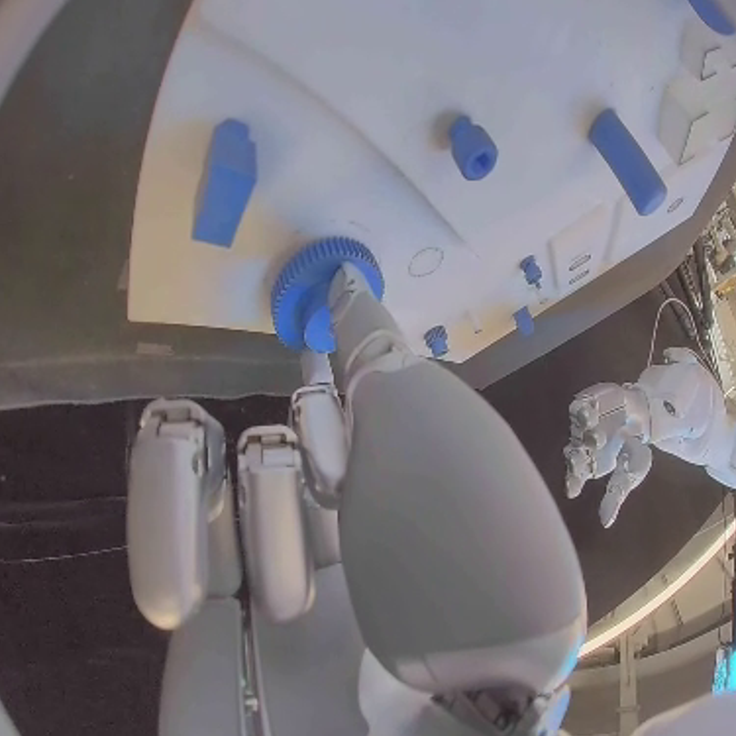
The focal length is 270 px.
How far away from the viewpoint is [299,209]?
102 mm

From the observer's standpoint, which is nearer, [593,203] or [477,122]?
[477,122]

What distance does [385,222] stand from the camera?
0.122 m

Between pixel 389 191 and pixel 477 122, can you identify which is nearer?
pixel 477 122

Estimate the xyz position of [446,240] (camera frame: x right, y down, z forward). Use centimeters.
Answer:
(4.5, -6.1, 14.5)

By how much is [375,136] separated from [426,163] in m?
0.023

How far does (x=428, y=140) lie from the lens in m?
0.077

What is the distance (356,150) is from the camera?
87 mm

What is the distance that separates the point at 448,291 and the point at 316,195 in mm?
128

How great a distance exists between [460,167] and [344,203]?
0.051 metres

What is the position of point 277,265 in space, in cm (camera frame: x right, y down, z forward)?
(-4.4, -4.0, 12.3)

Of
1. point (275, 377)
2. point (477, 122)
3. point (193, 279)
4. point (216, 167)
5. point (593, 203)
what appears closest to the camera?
point (216, 167)

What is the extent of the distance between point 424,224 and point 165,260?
12.2 centimetres

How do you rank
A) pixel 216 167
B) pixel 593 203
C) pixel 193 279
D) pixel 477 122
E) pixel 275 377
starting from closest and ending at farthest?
pixel 216 167 → pixel 477 122 → pixel 193 279 → pixel 593 203 → pixel 275 377

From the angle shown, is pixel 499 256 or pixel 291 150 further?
pixel 499 256

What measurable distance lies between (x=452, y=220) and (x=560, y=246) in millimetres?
123

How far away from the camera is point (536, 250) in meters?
0.176

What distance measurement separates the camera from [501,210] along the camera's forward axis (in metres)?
0.118

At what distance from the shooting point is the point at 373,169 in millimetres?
96

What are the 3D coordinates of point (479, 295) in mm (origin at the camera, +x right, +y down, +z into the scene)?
(98, -53, 219)

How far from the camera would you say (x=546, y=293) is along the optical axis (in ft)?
0.836

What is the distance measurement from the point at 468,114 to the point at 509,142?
24 millimetres

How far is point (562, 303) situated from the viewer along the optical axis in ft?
1.016
